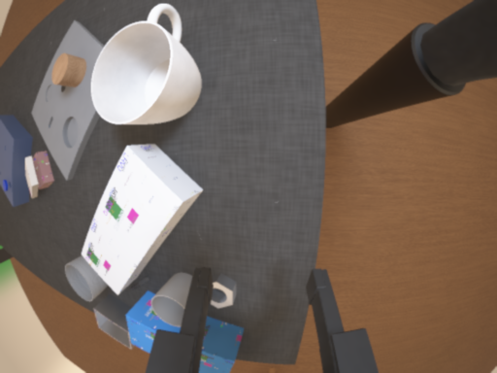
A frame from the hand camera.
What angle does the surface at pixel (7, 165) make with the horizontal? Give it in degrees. ~1°.
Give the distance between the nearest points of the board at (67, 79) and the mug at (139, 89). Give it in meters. ~0.039 m.
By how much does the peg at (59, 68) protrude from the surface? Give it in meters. ~0.037 m.
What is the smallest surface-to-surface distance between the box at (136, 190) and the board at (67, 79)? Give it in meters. ~0.105 m.
